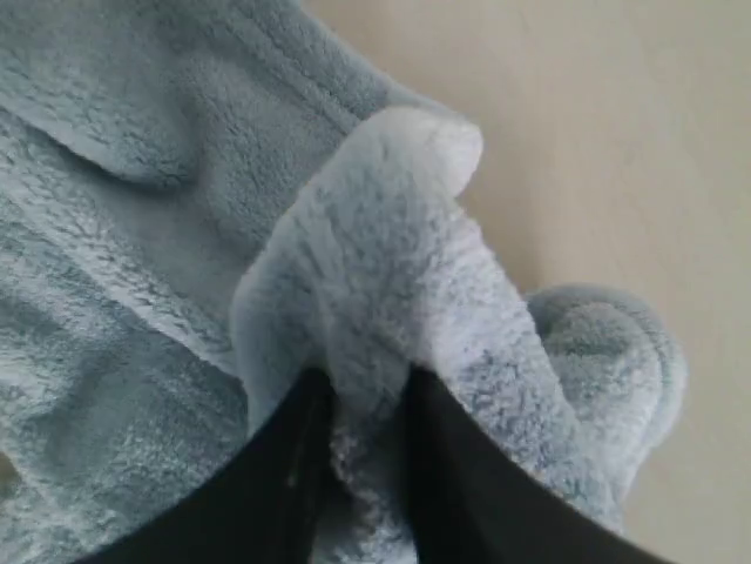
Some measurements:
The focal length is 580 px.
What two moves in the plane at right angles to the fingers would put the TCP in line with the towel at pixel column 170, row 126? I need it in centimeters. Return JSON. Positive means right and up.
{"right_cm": -6.5, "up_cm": 4.5}

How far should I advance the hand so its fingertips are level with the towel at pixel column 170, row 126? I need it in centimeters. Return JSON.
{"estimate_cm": 9.3}

